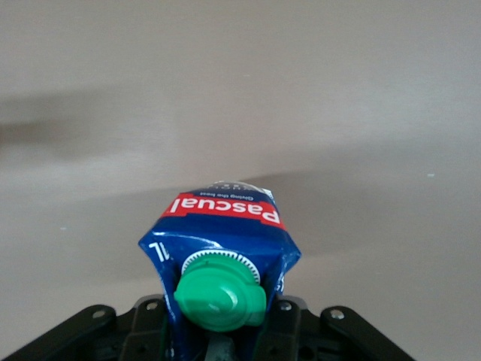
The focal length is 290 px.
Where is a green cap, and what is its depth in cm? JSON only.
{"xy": [221, 292], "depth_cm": 10.6}
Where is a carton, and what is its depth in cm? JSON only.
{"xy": [218, 241], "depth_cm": 11.3}
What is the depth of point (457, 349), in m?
0.386
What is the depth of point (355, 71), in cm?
33.7
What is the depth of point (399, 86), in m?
0.342
